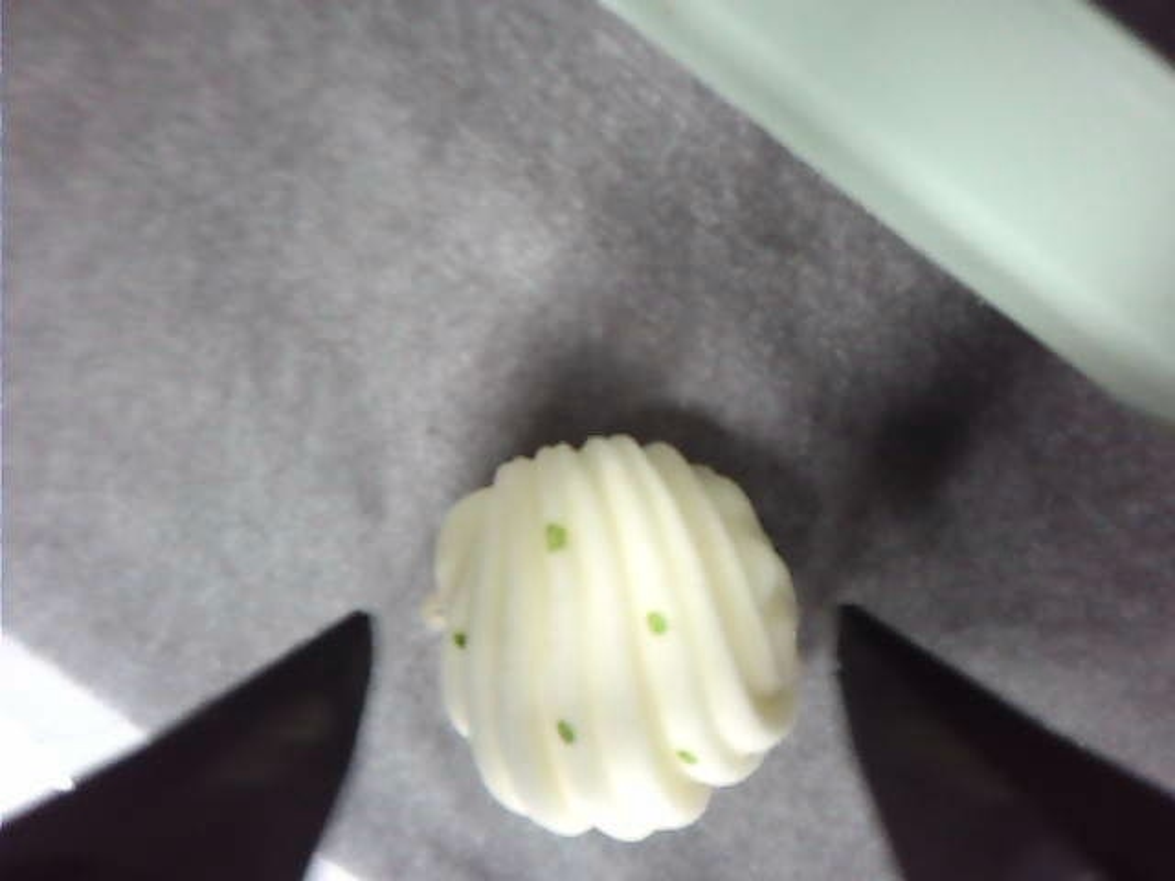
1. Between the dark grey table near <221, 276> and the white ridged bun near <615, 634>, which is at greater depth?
The dark grey table
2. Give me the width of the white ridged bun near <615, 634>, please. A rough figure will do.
0.05 meters
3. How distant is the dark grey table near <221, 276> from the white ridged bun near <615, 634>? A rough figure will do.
0.08 meters
